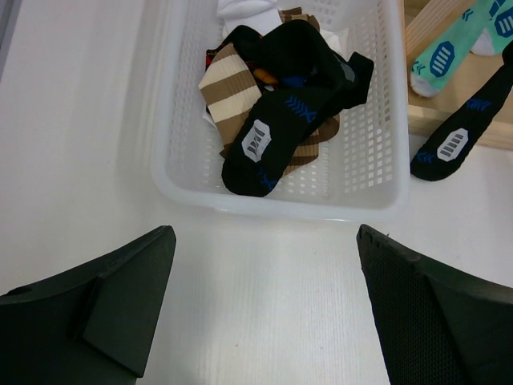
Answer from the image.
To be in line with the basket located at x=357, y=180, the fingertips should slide 5 in to the right.
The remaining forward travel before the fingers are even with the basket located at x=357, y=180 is 7 in.
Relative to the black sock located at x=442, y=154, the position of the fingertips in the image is lower.
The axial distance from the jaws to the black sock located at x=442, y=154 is 9 in.
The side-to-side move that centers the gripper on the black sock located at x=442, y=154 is 10 in to the right.
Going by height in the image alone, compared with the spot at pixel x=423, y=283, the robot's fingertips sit higher.
